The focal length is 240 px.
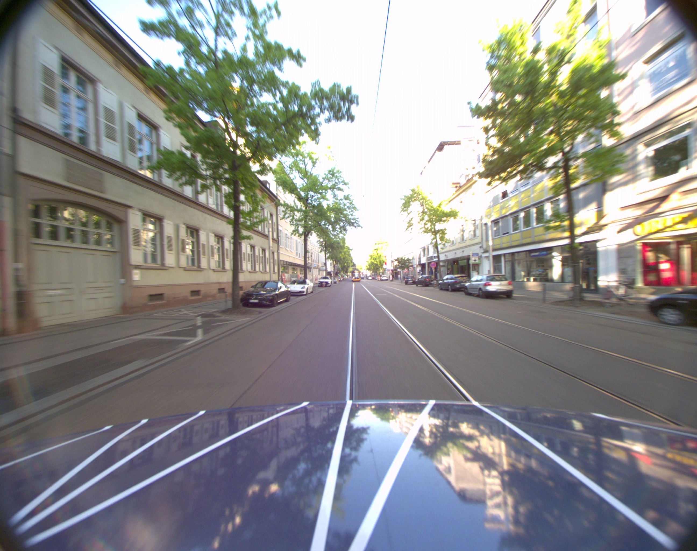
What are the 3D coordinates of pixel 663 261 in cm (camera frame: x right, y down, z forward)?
(1506, -81, 1176)

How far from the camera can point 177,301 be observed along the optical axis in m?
13.0

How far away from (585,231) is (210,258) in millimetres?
23001

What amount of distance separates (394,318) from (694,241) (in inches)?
513

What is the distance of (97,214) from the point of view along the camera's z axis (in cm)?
927

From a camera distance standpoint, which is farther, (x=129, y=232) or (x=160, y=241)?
(x=160, y=241)

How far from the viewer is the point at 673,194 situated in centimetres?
1024

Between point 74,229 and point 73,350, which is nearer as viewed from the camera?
point 73,350

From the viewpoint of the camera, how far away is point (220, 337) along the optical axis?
7.46 meters

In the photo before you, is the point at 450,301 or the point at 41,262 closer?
the point at 41,262

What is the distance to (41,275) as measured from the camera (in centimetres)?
772

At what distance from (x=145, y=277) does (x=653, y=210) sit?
2314 cm

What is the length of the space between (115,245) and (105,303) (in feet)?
7.77

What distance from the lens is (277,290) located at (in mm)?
14299

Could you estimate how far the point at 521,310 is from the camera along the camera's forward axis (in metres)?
10.6

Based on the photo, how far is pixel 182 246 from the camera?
13.6m

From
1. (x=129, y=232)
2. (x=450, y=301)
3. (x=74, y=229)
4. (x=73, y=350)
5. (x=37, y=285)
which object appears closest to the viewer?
(x=73, y=350)

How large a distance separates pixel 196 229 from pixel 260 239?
404 inches

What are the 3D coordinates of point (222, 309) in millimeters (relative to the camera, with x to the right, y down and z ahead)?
(-6827, 1671, 13157)

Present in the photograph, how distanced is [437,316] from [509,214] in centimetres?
1682

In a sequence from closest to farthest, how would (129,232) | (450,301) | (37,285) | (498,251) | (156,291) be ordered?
(37,285) < (129,232) < (156,291) < (450,301) < (498,251)

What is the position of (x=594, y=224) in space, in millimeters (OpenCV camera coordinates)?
(13684, -3003, 13676)

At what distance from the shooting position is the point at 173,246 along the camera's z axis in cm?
1286
